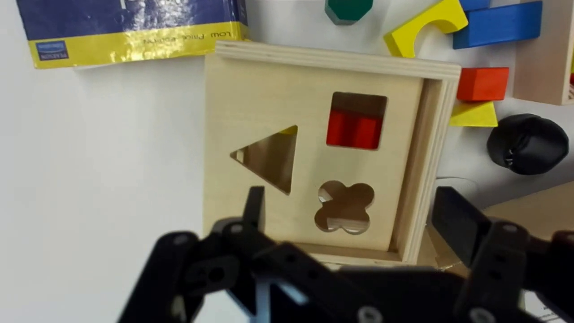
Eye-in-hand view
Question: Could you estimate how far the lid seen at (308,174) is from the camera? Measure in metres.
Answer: roughly 0.218 metres

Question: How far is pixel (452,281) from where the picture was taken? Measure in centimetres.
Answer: roughly 9.4 centimetres

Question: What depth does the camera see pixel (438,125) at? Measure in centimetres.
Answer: roughly 19.5 centimetres

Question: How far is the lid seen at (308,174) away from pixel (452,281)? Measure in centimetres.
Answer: roughly 13.1 centimetres

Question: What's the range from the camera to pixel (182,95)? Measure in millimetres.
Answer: roughly 336 millimetres

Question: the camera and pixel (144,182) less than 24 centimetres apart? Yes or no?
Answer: no

